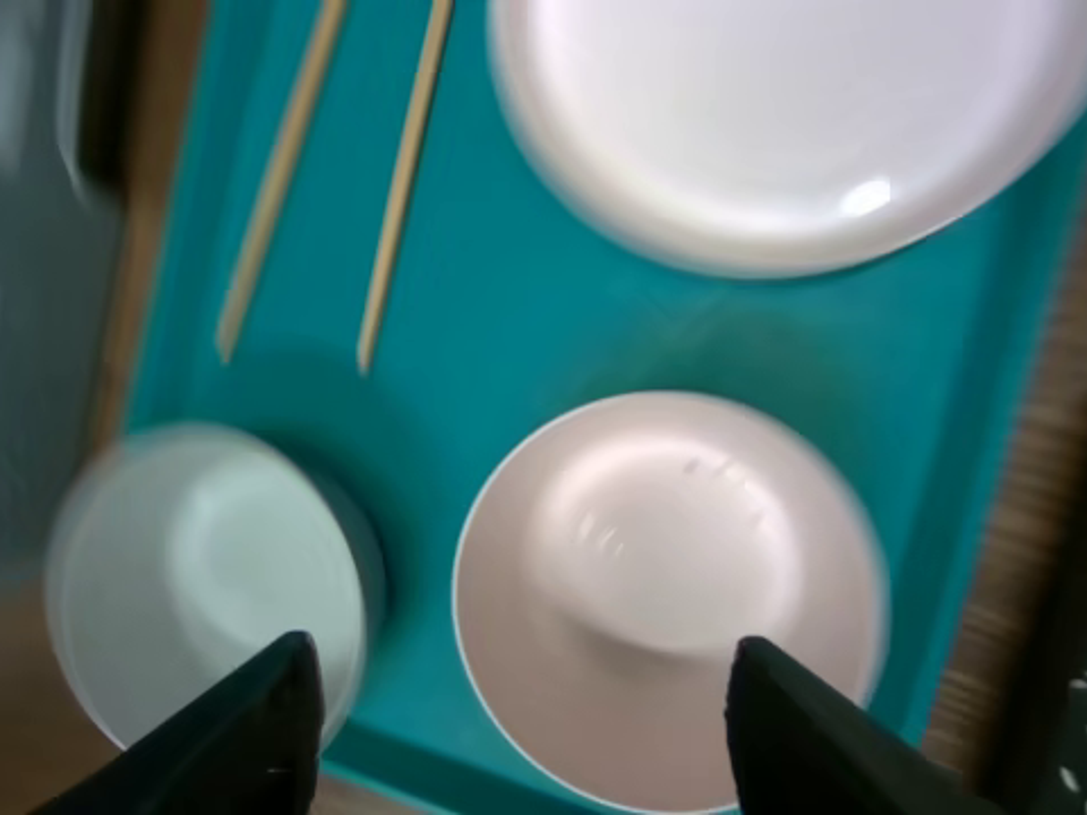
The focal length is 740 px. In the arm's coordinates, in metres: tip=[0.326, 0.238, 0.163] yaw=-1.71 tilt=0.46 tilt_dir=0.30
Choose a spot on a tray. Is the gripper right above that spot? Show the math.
Tray: at (544, 320)
Spot straight below the gripper: (618, 500)
Gap right in the image ≈ -0.028 m
Gap up in the image ≈ 0.063 m
Image right, in the arm's axes = (cos(yaw), sin(yaw)) = (cos(-1.71), sin(-1.71)) = (-0.139, -0.990)
Image up, in the arm's axes = (-sin(yaw), cos(yaw)) = (0.990, -0.139)
Move = gap right · image right + gap up · image up = -0.028 · (-0.139, -0.990) + 0.063 · (0.990, -0.139) = (0.066, 0.019) m
New position = tip + move = (0.326, 0.238) + (0.066, 0.019) = (0.392, 0.257) m
Length of the move = √(0.066² + 0.019²) = 0.069 m
Lined up (within 0.02 m)? 0.069 ≥ 0.02, so no
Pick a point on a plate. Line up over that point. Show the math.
Plate: at (771, 134)
Spot straight below the gripper: (618, 500)
Gap right in the image ≈ 0.050 m
Gap up in the image ≈ 0.122 m
Image right, in the arm's axes = (cos(yaw), sin(yaw)) = (cos(-1.71), sin(-1.71)) = (-0.139, -0.990)
Image up, in the arm's axes = (-sin(yaw), cos(yaw)) = (0.990, -0.139)
Move = gap right · image right + gap up · image up = 0.050 · (-0.139, -0.990) + 0.122 · (0.990, -0.139) = (0.114, -0.066) m
New position = tip + move = (0.326, 0.238) + (0.114, -0.066) = (0.440, 0.172) m
Length of the move = √(0.114² + (-0.066)²) = 0.132 m
Lined up already (within 0.02 m)? 0.132 ≥ 0.02, so no
